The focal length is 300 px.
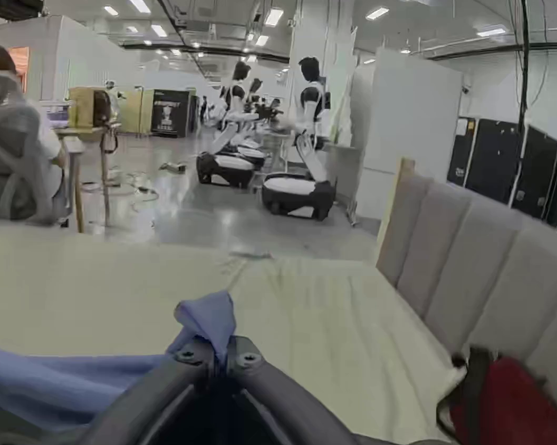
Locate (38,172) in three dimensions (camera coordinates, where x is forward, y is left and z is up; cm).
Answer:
(86.8, 89.3, 18.2)

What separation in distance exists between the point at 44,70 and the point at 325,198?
627.7 centimetres

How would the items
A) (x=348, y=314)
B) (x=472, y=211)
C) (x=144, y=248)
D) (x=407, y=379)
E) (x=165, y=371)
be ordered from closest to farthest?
(x=165, y=371) → (x=407, y=379) → (x=472, y=211) → (x=348, y=314) → (x=144, y=248)

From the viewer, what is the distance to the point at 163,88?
621.3 cm

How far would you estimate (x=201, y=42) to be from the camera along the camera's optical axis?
644.0cm

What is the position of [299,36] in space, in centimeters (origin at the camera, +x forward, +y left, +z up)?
(488.3, -51.1, 342.7)

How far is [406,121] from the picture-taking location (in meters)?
2.690

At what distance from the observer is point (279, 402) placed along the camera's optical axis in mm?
71

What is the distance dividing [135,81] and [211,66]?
6.354 ft

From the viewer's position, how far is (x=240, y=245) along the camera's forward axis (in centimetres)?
215.3

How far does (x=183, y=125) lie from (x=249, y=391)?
7.001 m

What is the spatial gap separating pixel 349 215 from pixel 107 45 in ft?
22.859

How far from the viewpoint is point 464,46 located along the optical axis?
5569 millimetres

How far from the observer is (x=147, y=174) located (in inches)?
140.03

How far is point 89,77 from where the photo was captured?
216.45 inches

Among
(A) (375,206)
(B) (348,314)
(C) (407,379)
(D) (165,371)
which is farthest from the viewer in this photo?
(A) (375,206)

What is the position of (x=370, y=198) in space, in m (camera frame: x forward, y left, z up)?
(2.941, -0.922, 0.234)

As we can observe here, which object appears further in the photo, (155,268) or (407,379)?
(155,268)

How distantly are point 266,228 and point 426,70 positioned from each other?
2.212m

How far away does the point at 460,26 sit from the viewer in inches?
210.12

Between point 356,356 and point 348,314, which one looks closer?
point 356,356

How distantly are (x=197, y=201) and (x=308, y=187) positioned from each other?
3.631ft
